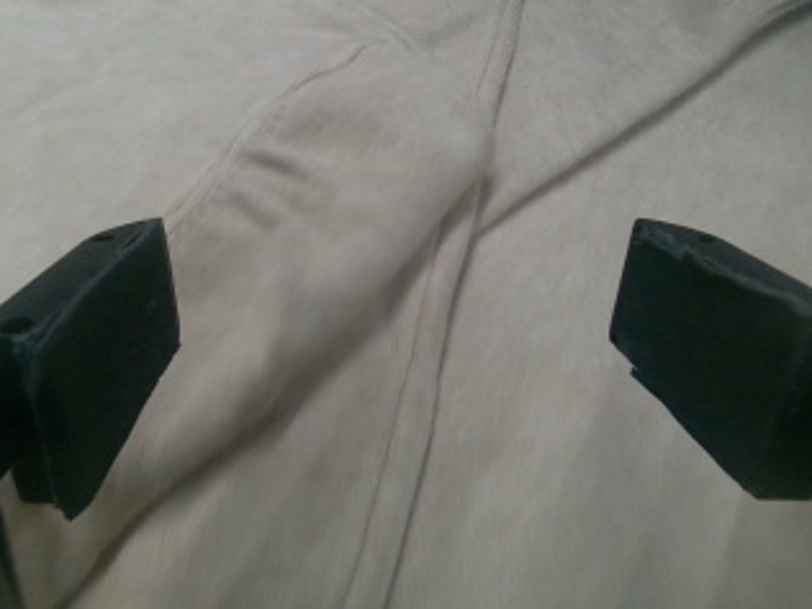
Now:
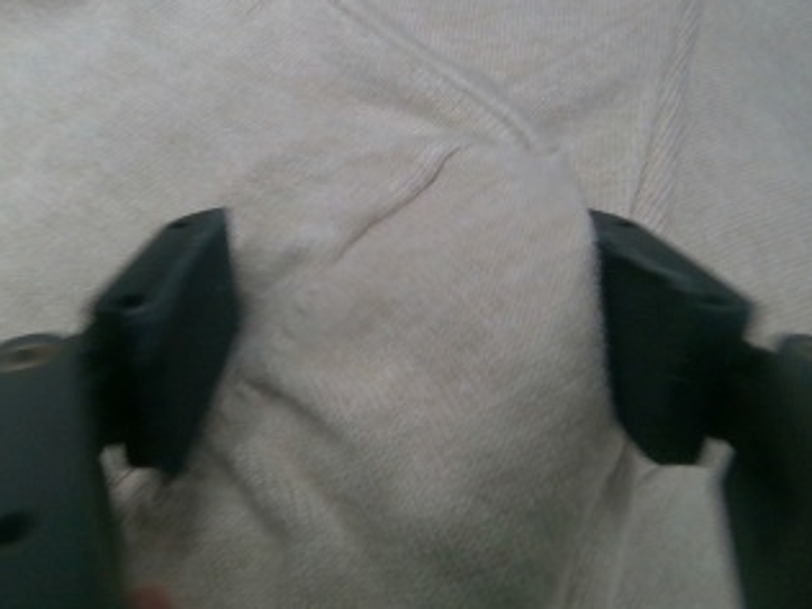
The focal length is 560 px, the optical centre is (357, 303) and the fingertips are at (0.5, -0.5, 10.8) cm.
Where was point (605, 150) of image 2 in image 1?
[464, 55]
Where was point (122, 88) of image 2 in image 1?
[156, 31]
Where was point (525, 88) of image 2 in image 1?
[412, 20]
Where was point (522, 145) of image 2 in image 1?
[405, 46]
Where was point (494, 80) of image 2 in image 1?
[393, 16]
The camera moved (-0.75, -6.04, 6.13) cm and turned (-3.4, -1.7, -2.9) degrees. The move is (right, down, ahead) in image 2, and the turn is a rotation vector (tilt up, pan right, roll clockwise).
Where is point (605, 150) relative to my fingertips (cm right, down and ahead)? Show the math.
In image 1: (464, 55)
Lens distortion: small
Corrected for the turn = (464, 55) rotated by (3.4, 1.7, 2.9) degrees = (498, 19)
Disparity in y = 19 - 150 = -131 px
Pixels from centre = 19 - 303 = -284 px
Depth = (focal length * move down - pixels from centre * move ahead) / disparity = (560 * (-6.04) - (-284) * 6.13) / (-131) = (-3382.4 - (-1740.92)) / (-131) = -1641.48 / (-131) = 12.5 cm
Right of the camera = (x - centre x) * depth / focal length = (605 - 357) * 12.5 / 560 = 5.5 cm
Down from the camera = (y - centre y) * depth / focal length = (150 - 303) * 12.5 / 560 = -3.4 cm
Offset = (right, down, depth) - fingertips = (5.5, -3.4, 12.5) - (0.5, -0.5, 10.8) = (5.0, -2.9, 1.7) cm
Between the fingers? no
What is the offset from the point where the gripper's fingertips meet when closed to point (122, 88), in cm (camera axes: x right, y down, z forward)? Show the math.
In image 1: (156, 31)
Lens distortion: small
Corrected for the turn = (156, 31) rotated by (3.4, 1.7, 2.9) degrees = (184, -18)
Disparity in y = -18 - 88 = -106 px
Pixels from centre = -18 - 303 = -321 px
Depth = (focal length * move down - pixels from centre * move ahead) / disparity = (560 * (-6.04) - (-321) * 6.13) / (-106) = (-3382.4 - (-1967.73)) / (-106) = -1414.67 / (-106) = 13.3 cm
Right of the camera = (x - centre x) * depth / focal length = (122 - 357) * 13.3 / 560 = -5.6 cm
Down from the camera = (y - centre y) * depth / focal length = (88 - 303) * 13.3 / 560 = -5.1 cm
Offset = (right, down, depth) - fingertips = (-5.6, -5.1, 13.3) - (0.5, -0.5, 10.8) = (-6.1, -4.6, 2.5) cm
Between the fingers? no
